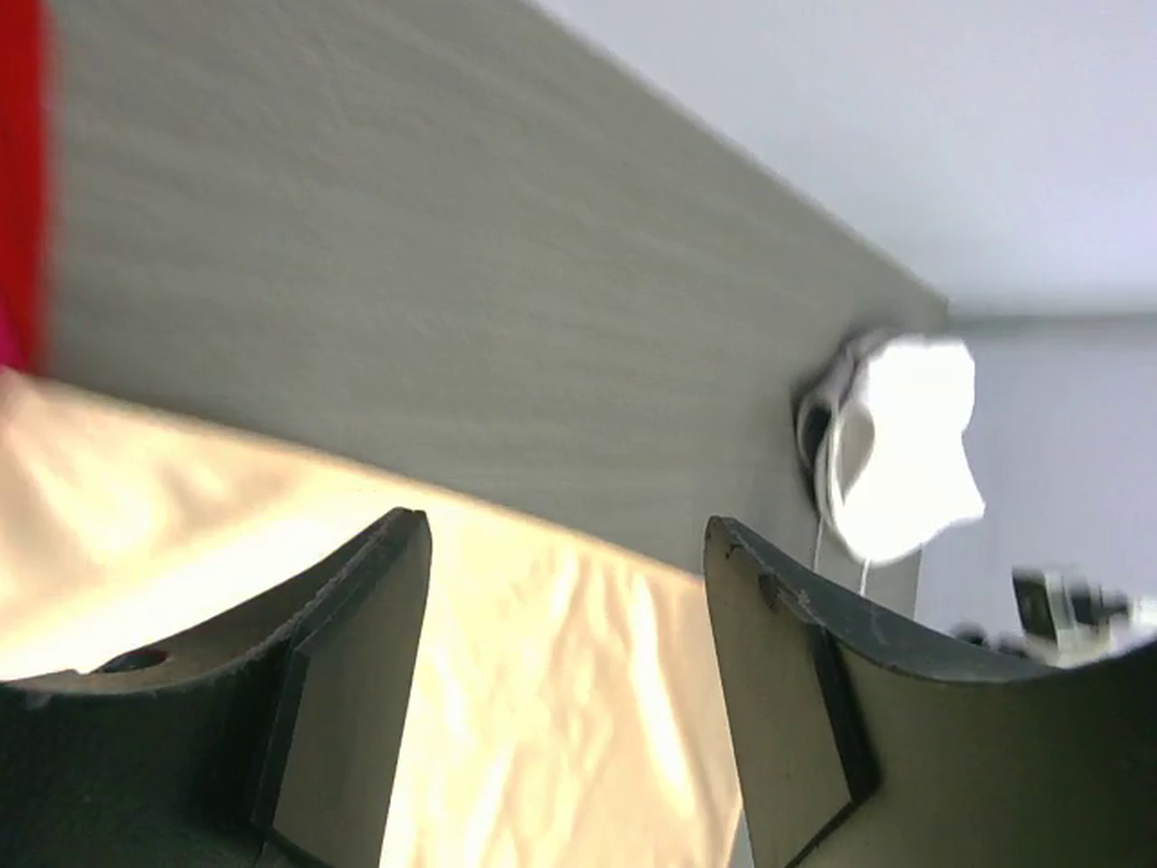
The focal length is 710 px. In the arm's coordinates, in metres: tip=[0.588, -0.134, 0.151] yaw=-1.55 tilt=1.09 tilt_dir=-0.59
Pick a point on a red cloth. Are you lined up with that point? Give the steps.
Red cloth: at (29, 203)
Spot straight below the gripper: (280, 475)
Offset right in the picture ~ -0.066 m
Offset up in the picture ~ 0.076 m
Picture right, in the arm's axes = (cos(yaw), sin(yaw)) = (cos(-1.55), sin(-1.55)) = (0.021, -1.000)
Picture up, in the arm's axes = (-sin(yaw), cos(yaw)) = (1.000, 0.021)
Move = offset right * picture right + offset up * picture up = -0.066 * (0.021, -1.000) + 0.076 * (1.000, 0.021) = (0.075, 0.068) m
Target = tip + move = (0.588, -0.134) + (0.075, 0.068) = (0.663, -0.066) m
Distance to move = sqrt(0.075**2 + 0.068**2) = 0.101 m
Lined up (within 0.02 m)? 0.101 >= 0.02, so no
